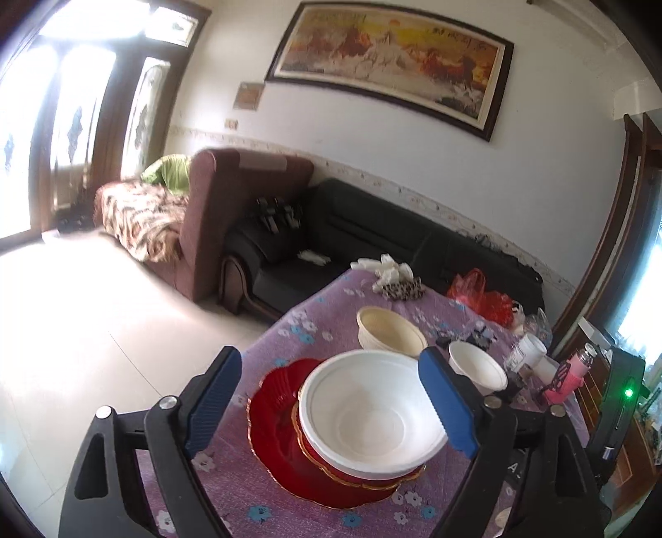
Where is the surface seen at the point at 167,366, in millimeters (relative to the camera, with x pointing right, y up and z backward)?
(-799, -427, -1004)

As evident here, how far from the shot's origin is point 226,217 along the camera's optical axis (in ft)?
4.155

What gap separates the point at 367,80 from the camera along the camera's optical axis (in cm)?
148.0

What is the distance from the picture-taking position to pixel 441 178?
158.8 cm

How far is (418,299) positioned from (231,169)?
1.030 meters

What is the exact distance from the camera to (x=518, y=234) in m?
1.484

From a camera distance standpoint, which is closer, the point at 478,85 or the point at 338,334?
the point at 338,334

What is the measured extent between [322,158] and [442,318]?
1.635 meters

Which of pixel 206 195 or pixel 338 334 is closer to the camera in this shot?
pixel 338 334

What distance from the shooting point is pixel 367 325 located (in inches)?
19.14

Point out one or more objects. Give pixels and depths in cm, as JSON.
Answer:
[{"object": "big white bowl", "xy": [372, 414], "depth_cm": 25.8}]

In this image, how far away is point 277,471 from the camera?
18.8cm

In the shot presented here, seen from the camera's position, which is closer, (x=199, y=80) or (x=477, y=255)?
(x=477, y=255)

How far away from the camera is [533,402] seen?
432mm

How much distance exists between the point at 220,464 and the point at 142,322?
1.345 metres

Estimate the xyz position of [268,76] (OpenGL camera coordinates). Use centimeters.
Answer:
(-56.6, 183.2, -170.9)

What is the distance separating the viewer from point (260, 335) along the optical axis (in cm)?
144.0

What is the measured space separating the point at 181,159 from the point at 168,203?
62.3cm
